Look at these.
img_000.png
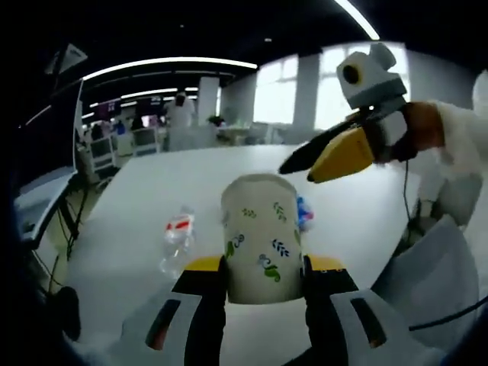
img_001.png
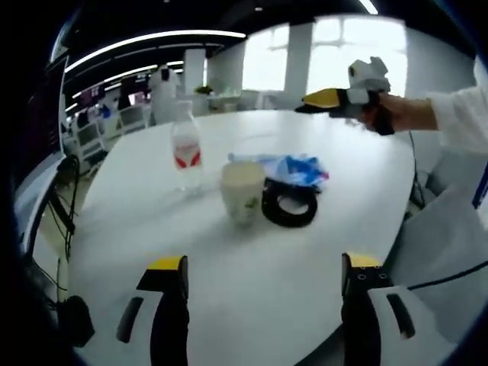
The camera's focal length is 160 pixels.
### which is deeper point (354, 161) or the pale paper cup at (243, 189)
Point (354, 161).

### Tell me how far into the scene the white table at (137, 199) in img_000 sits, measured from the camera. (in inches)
15.5 inches.

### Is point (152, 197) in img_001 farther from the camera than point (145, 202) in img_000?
No.

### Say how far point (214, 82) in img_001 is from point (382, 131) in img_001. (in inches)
249.2 inches.

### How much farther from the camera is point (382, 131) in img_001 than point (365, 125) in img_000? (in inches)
5.4 inches.

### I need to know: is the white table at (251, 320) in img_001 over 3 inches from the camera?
Yes.

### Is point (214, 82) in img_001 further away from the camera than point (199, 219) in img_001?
Yes.

